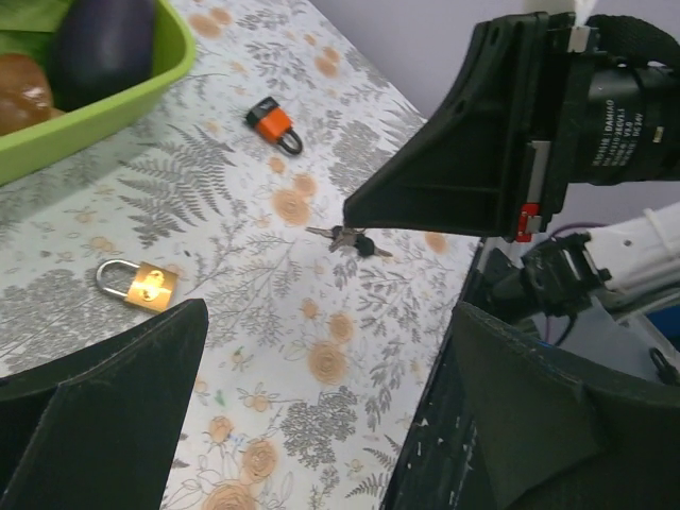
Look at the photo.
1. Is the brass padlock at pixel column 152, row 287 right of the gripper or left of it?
Left.
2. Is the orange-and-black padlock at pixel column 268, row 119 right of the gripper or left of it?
Left.
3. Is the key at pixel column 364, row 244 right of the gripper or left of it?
Right.
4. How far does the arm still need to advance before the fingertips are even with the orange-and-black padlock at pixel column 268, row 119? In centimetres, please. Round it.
Roughly 34 cm.
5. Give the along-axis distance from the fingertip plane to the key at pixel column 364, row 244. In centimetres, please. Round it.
Roughly 24 cm.
